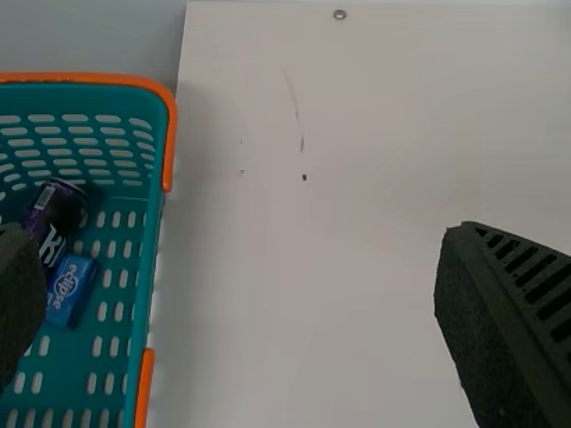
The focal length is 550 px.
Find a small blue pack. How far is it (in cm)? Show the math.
Pixel: (70, 283)
Endpoints: (56, 323), (79, 256)
Apparent span = sqrt((79 - 56)^2 + (323 - 256)^2) = 71 px
True span: about 7.3 cm
Depth = focal length * true span / apparent span = 550 * 7.3 / 71 = 56.5 cm
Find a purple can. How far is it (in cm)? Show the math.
Pixel: (57, 212)
Endpoints: (27, 212), (70, 234)
Apparent span = sqrt((70 - 27)^2 + (234 - 212)^2) = 48 px
True span: about 5.0 cm
Depth = focal length * true span / apparent span = 550 * 5.0 / 48 = 57.3 cm
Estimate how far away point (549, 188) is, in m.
0.498
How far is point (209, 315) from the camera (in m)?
0.443
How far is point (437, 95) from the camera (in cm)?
54.5
